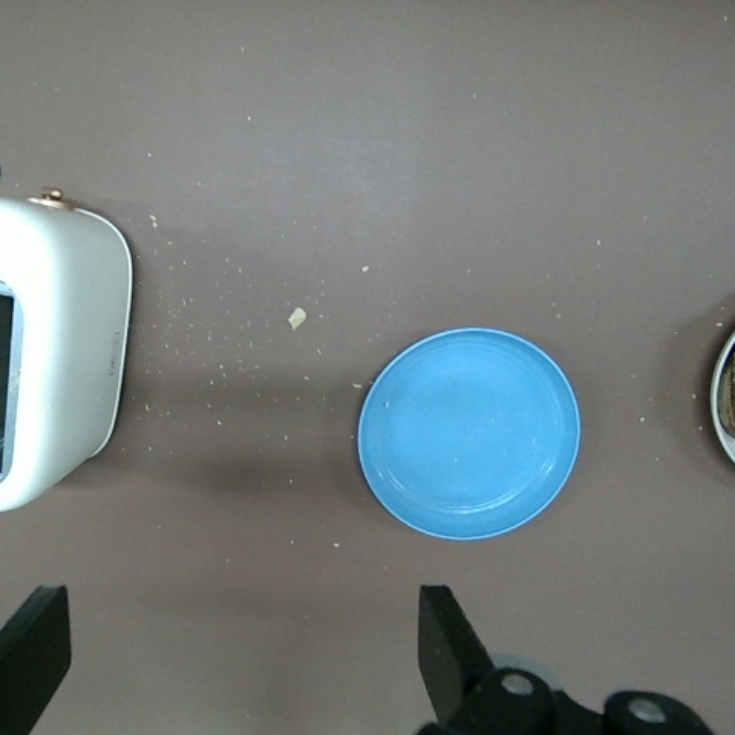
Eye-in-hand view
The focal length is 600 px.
Prompt: Specify the displacement of the fingertips to the white toaster, resolved along the gripper's left-right, up-down and forward-back axes. (in cm)
Response: 19.3 left / 9.4 up / 26.8 forward

Prompt: Exercise: find the lateral displacement from the fingertips to the plate located at (470,424). (in cm)
Response: 18.3 right

Prompt: How much further along its pointing direction must the tool tip go to reach the level of the plate located at (470,424) (cm)? Just the number.
Response: 38.7

